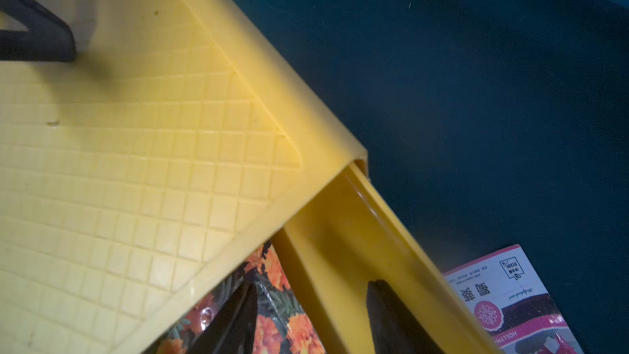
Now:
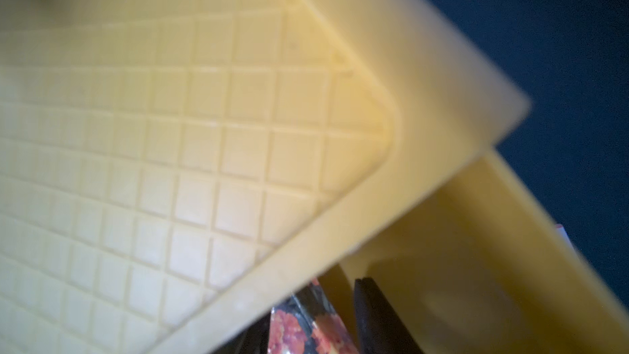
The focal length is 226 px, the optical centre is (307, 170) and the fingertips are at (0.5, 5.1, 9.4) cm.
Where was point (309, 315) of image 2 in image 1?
[284, 317]
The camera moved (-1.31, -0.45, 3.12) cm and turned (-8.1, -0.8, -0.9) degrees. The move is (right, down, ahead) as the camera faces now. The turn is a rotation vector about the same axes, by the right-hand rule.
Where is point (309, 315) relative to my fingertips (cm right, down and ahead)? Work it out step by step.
Same point in image 1: (284, 317)
Lens distortion: small
Corrected for the turn = (284, 317) rotated by (8.1, 0.8, 0.9) degrees = (287, 275)
Disparity in y = 275 - 315 = -40 px
Pixels from centre = 275 - 170 = 105 px
Depth = (focal length * move down - pixels from centre * move ahead) / disparity = (226 * (-0.45) - 105 * 3.12) / (-40) = (-101.7 - 327.6) / (-40) = -429.3 / (-40) = 10.7 cm
Right of the camera: about 0.1 cm
Down from the camera: about 6.4 cm
Offset = (right, down, depth) - fingertips = (0.1, 6.4, 10.7) - (0.5, 5.1, 9.4) = (-0.4, 1.3, 1.3) cm
Is that point where the fingertips would close? no
